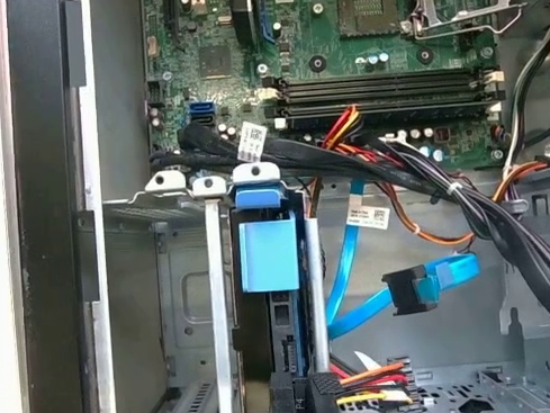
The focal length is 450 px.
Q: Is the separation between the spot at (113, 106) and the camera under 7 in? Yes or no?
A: No
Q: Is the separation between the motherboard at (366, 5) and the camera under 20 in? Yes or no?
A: Yes
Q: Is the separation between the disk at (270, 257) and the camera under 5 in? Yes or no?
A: No
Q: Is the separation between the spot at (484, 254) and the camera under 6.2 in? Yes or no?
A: No
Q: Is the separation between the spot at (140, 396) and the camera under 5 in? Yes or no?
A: No
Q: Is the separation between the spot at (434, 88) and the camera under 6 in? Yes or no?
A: No
